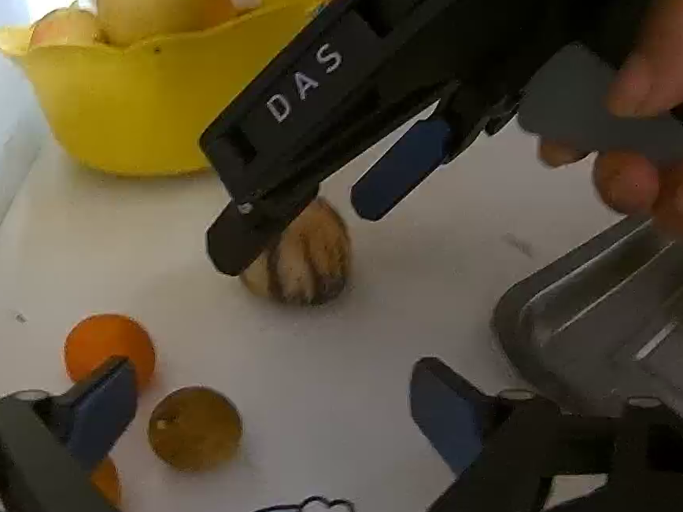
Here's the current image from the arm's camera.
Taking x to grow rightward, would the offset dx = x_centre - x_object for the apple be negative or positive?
positive

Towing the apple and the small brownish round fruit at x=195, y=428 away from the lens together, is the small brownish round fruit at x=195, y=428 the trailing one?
yes

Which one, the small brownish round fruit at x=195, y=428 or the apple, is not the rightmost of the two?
the apple

